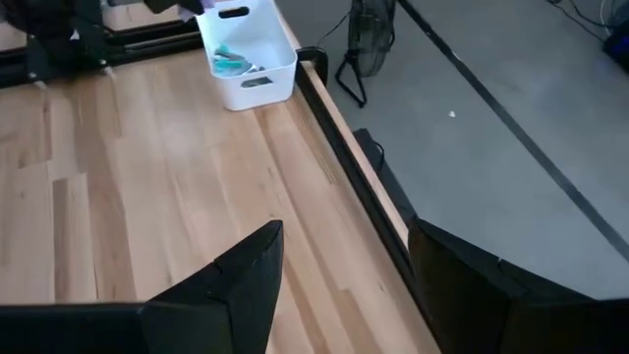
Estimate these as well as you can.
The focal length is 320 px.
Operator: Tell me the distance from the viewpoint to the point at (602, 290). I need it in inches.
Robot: 52.5 in
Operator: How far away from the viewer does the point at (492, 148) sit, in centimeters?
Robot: 167.4 cm
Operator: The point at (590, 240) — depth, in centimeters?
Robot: 144.8 cm
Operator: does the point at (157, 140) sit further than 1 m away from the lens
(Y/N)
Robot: N
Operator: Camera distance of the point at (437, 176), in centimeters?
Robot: 155.7 cm
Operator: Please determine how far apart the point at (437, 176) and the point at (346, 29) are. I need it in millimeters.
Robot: 1184 mm
